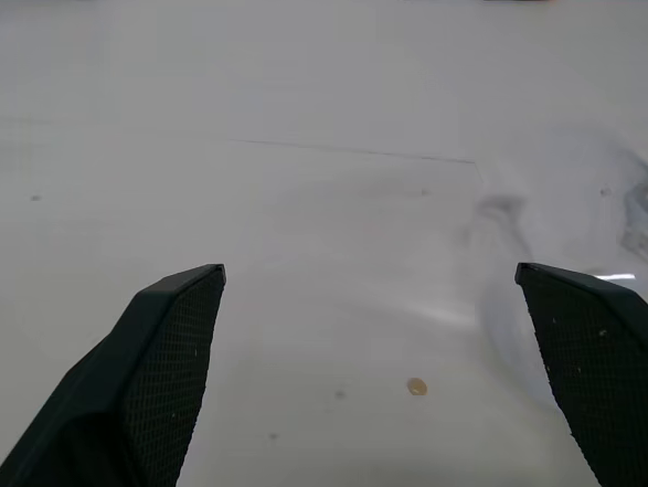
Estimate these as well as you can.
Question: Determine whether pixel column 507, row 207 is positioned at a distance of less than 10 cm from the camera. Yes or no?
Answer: no

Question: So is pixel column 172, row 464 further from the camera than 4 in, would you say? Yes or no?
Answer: no

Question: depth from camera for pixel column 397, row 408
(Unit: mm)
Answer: Roughly 160 mm.

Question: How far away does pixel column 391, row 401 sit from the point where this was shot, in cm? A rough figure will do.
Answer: Close to 16 cm.

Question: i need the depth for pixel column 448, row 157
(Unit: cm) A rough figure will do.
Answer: 29 cm.

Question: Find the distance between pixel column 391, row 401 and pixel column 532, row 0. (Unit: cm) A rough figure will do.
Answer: That's roughly 61 cm.

